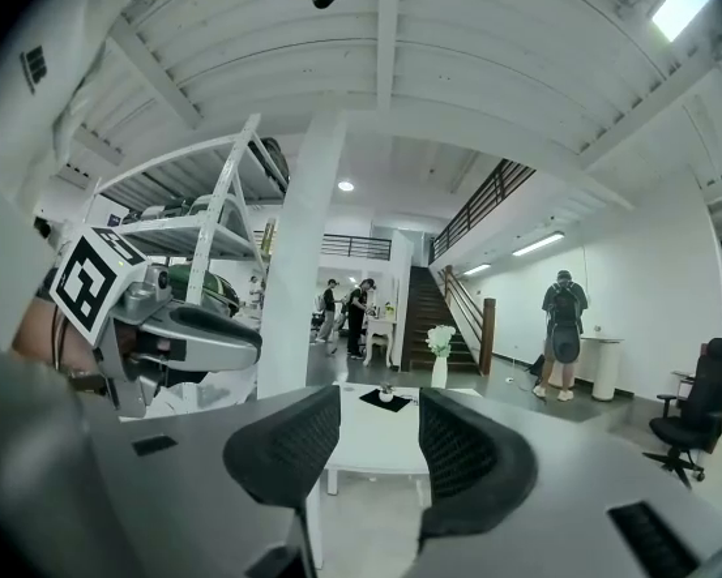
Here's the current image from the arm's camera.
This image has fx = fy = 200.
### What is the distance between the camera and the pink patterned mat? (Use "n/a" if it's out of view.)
n/a

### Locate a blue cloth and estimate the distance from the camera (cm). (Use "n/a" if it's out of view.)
n/a

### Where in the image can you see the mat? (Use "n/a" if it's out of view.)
(394, 405)

